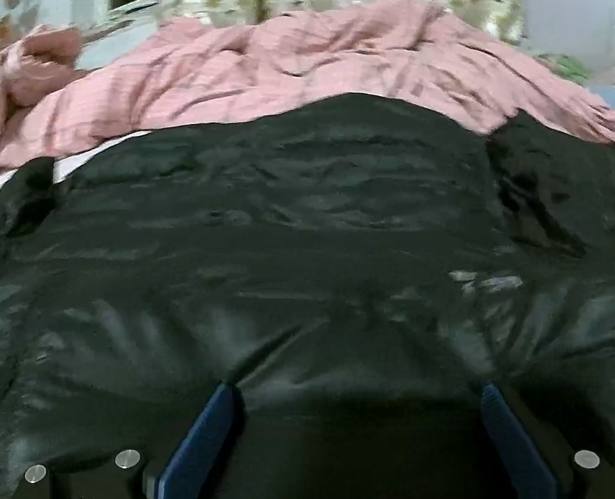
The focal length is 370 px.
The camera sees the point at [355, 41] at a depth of 24in.
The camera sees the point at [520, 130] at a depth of 11in.
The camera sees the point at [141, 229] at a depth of 11in.
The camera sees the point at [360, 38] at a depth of 24in.
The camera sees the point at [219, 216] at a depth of 11in.
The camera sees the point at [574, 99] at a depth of 15in.
